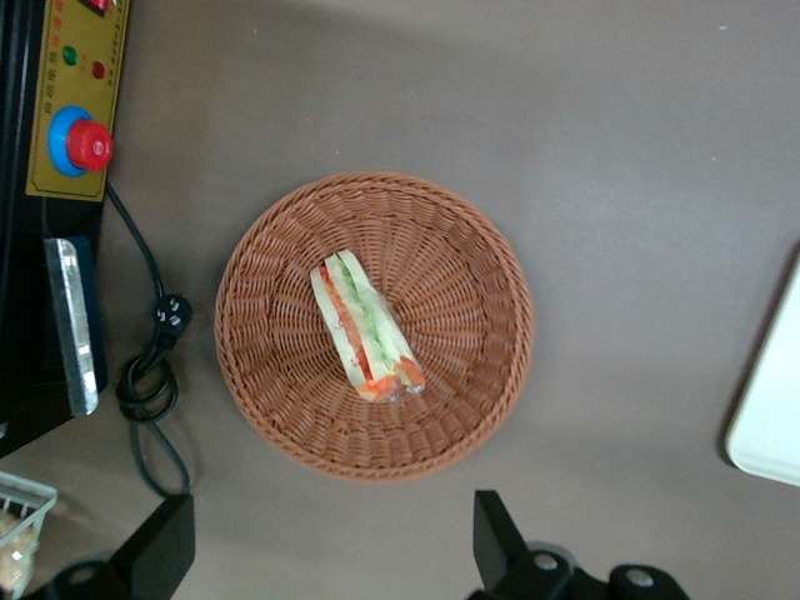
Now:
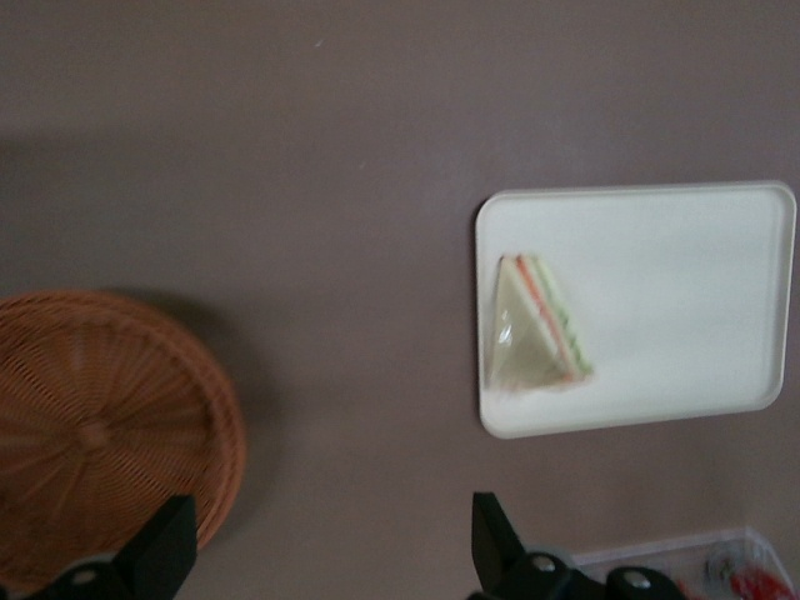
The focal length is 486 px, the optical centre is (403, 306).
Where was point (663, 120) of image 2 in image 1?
out of view
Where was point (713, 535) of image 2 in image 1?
out of view
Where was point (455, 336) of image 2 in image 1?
[731, 354]
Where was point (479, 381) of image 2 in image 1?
[736, 406]
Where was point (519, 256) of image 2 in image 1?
out of view
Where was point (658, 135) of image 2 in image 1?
out of view
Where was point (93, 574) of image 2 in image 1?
on the gripper
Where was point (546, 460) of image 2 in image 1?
[769, 510]
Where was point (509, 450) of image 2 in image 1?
[736, 485]
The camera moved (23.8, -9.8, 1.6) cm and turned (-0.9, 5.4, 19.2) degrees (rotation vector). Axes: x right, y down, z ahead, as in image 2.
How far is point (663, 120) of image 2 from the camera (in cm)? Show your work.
Match in image 1: out of view, so can't triangulate
Estimated depth ≈ 51.9 cm
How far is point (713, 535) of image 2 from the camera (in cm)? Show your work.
Match in image 1: out of view, so can't triangulate
Estimated depth ≈ 60.6 cm
